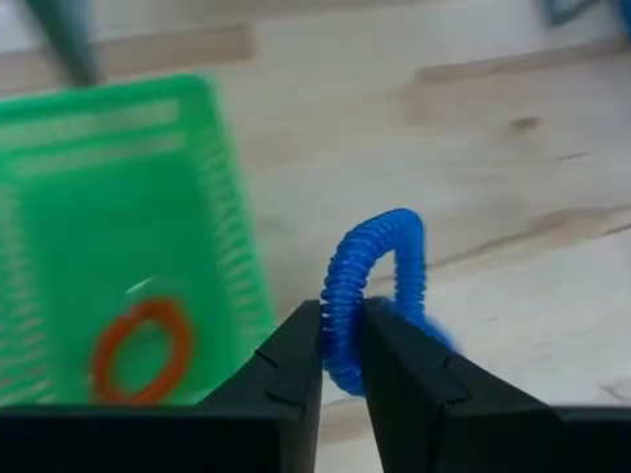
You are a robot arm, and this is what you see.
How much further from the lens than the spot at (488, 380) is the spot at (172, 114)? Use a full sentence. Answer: How much farther the spot at (172, 114) is than the spot at (488, 380) from the camera: 12.3 cm.
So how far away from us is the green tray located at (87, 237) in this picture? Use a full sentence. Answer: The green tray located at (87, 237) appears at a camera distance of 20.6 cm.
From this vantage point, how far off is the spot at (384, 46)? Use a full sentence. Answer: From where the picture was taken, the spot at (384, 46) is about 25.9 cm away.
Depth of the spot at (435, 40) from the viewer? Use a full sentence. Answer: Relative to the camera, the spot at (435, 40) sits at a depth of 26.8 cm.
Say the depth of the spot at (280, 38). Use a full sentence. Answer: The distance between the lens and the spot at (280, 38) is 24.3 cm.
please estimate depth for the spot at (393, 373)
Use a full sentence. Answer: In camera coordinates, the spot at (393, 373) has a depth of 7.6 cm.
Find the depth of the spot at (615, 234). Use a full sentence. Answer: From where the picture was taken, the spot at (615, 234) is about 28.3 cm away.
